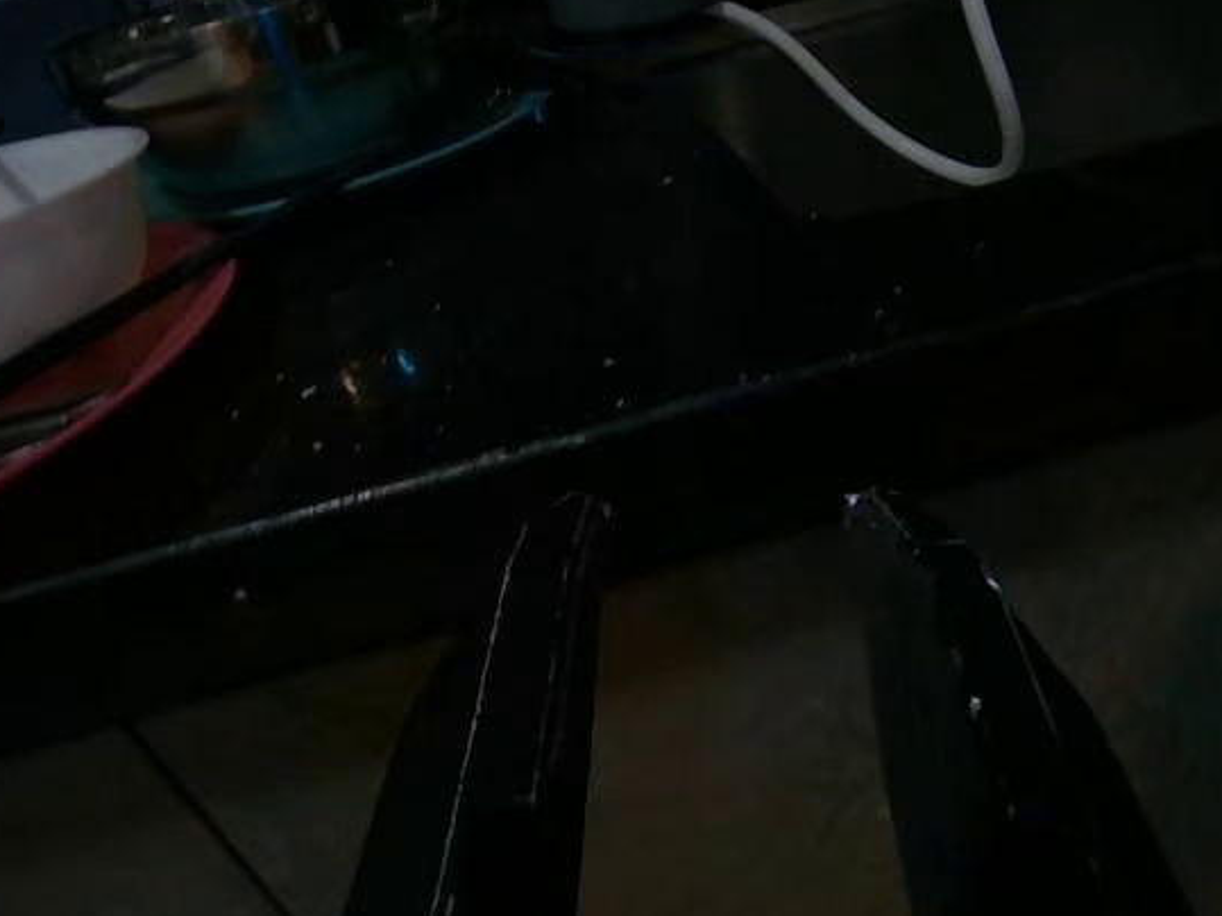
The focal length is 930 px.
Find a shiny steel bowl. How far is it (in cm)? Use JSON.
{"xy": [277, 121], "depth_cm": 35.8}
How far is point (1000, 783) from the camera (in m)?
0.07
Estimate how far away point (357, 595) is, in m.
0.21
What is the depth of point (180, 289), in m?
0.29
